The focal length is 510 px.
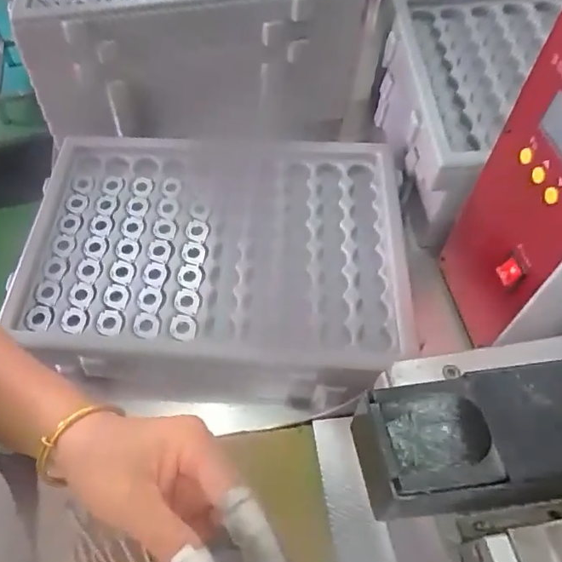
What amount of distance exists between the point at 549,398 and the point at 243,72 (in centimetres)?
51.4

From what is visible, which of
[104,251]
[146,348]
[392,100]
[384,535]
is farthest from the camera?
[392,100]

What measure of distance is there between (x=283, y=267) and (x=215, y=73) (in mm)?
278

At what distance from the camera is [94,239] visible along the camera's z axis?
1.736 ft

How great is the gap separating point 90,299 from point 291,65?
1.237 feet

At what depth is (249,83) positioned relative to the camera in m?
0.65

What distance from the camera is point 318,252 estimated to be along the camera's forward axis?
1.783 feet

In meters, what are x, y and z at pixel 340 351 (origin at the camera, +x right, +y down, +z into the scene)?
(0.050, 0.063, 0.473)

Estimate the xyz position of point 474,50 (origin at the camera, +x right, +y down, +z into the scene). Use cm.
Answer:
(21.6, -26.4, 61.1)

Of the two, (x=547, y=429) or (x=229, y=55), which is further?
(x=229, y=55)

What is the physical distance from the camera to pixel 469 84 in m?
0.58

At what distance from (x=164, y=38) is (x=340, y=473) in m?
0.49

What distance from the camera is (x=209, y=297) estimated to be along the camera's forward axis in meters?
0.51

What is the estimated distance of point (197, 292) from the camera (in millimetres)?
505

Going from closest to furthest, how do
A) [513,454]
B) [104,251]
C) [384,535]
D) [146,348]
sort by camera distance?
1. [513,454]
2. [384,535]
3. [146,348]
4. [104,251]

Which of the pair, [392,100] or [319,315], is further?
[392,100]

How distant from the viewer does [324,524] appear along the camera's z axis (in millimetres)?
398

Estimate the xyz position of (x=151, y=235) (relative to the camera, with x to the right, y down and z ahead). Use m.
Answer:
(-0.142, -0.050, 0.541)

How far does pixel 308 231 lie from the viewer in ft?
1.82

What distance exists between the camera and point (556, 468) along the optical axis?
0.26 m

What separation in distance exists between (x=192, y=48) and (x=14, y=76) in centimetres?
185.7

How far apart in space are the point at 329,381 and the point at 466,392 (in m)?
0.21
